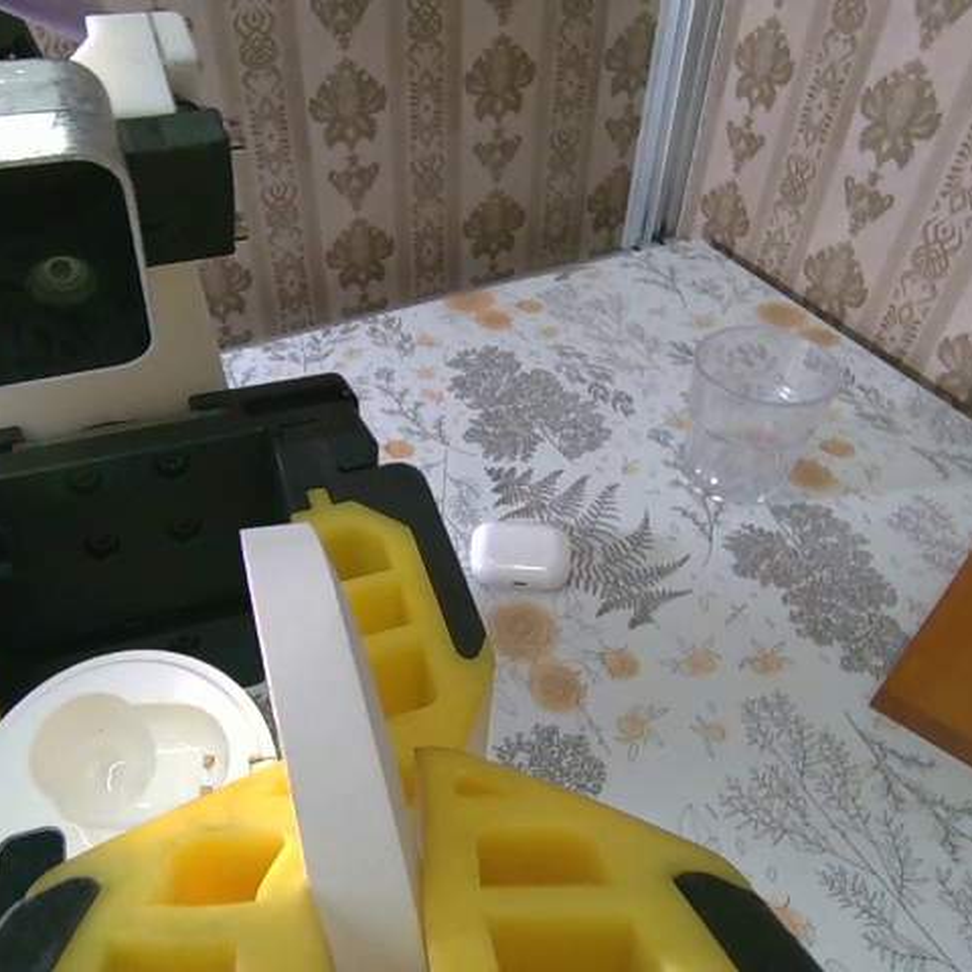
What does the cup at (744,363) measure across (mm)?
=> Just about 79 millimeters.
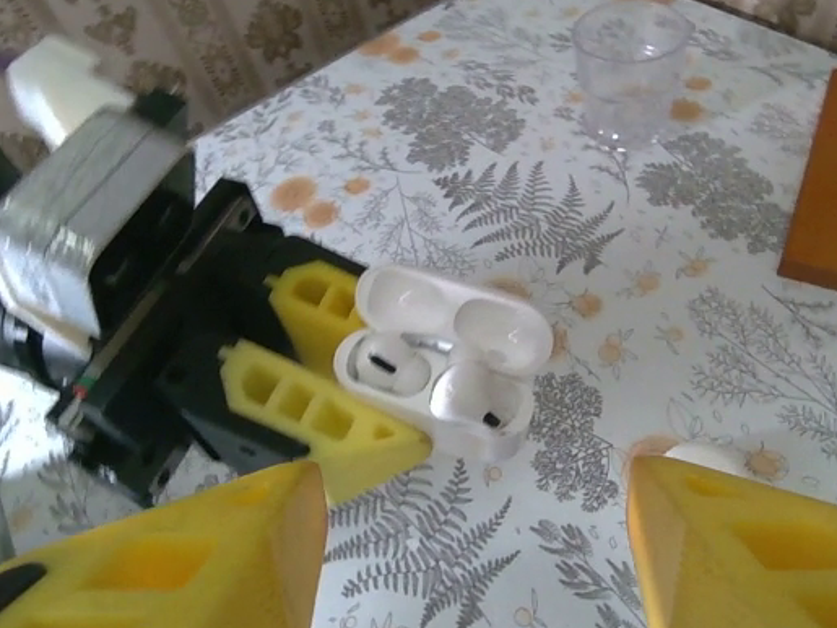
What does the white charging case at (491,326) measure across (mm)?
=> Just about 56 millimeters.
